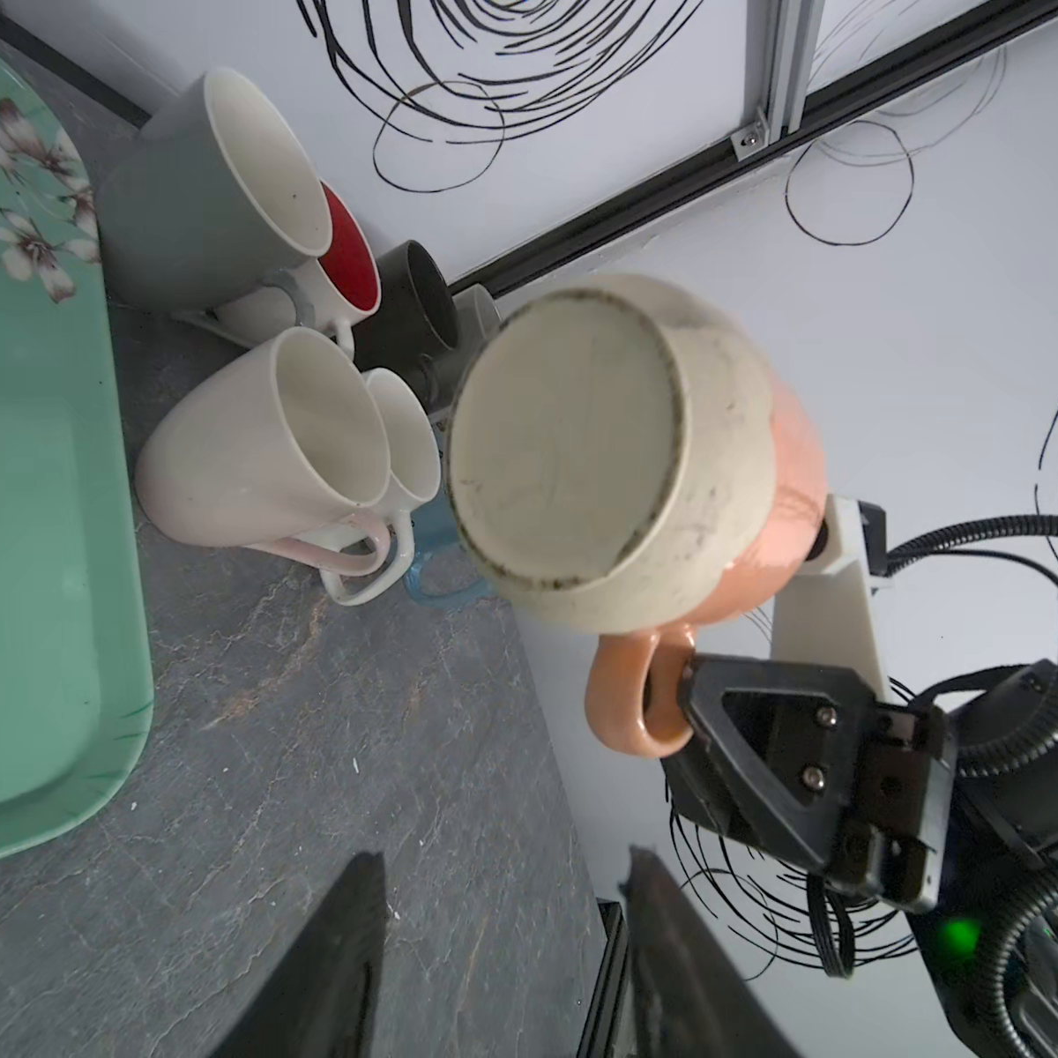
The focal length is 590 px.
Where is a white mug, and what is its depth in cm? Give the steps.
Pixel: (263, 460)
Edge pixels: (254, 548), (297, 327)
Apparent span = √((297 - 254)² + (548 - 327)²) = 225 px
Real span ≈ 10.2 cm
Depth = focal length × real span / apparent span = 590 × 10.2 / 225 = 26.7 cm
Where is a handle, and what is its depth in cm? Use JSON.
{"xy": [639, 725], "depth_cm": 17.9}
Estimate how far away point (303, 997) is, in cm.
6.4
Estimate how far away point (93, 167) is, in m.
0.31
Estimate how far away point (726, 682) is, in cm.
19.2
